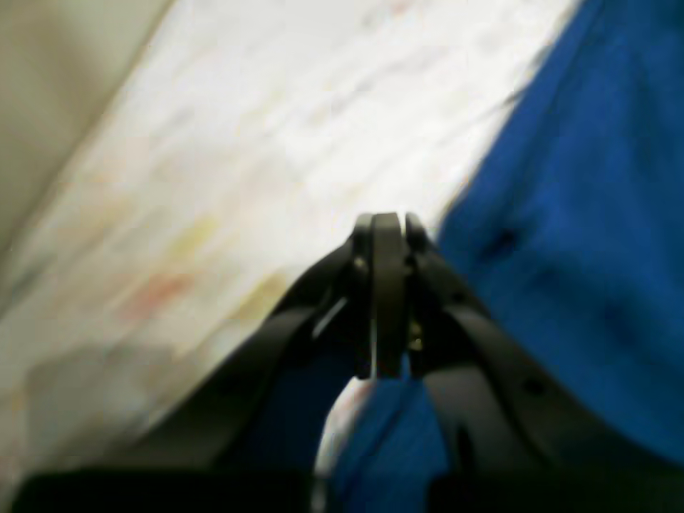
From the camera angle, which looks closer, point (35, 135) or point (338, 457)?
point (338, 457)

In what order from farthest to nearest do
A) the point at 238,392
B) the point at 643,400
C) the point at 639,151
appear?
the point at 639,151
the point at 643,400
the point at 238,392

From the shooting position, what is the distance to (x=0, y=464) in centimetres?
14.6

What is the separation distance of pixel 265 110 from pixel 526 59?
132 mm

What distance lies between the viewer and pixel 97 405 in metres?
0.15

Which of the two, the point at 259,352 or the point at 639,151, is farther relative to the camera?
the point at 639,151

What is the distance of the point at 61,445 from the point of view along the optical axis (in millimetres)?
150

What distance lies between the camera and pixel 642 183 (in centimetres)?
17.1

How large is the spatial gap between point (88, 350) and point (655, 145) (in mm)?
266

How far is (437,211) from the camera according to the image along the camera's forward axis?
171mm

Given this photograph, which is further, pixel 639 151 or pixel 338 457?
pixel 639 151

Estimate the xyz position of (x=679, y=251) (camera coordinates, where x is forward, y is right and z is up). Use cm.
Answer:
(16.3, 15.6, 0.3)

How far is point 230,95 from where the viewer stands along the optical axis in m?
0.18

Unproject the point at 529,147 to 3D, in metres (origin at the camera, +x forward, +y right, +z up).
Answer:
(0.177, 0.090, 0.052)

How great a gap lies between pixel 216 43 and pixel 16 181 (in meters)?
0.10

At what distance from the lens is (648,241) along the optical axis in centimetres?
16.4

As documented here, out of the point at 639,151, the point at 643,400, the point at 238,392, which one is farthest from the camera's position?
the point at 639,151

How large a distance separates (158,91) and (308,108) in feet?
0.21

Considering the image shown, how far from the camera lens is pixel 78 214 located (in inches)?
6.47

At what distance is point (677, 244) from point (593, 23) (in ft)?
0.41

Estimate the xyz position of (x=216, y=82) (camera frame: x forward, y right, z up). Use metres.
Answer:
(0.181, -0.056, 0.078)

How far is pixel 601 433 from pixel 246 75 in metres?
0.19

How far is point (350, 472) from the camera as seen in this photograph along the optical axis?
0.488ft
